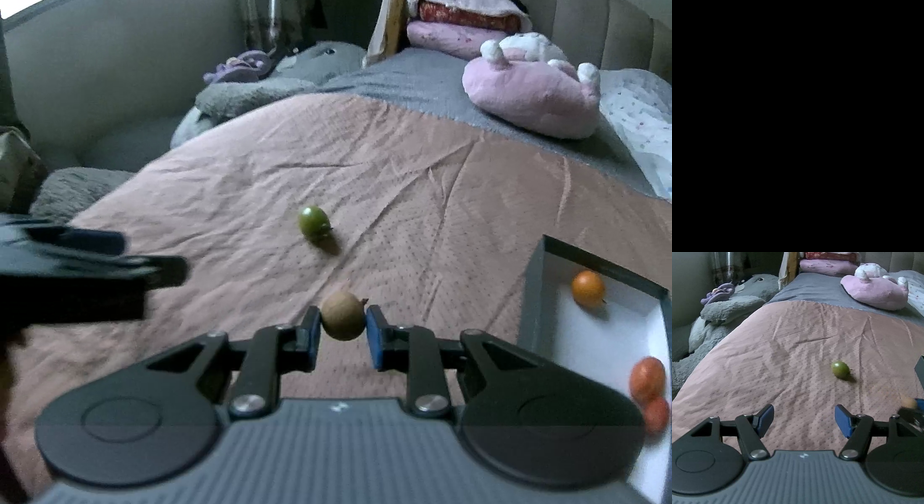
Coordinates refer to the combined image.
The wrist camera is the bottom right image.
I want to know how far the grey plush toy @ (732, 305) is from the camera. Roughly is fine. 70cm
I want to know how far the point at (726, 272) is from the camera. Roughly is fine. 100cm
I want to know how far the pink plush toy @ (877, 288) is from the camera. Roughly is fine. 49cm
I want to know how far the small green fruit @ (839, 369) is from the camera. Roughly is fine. 28cm
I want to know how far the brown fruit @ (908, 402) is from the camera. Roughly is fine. 17cm
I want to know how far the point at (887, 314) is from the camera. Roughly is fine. 52cm
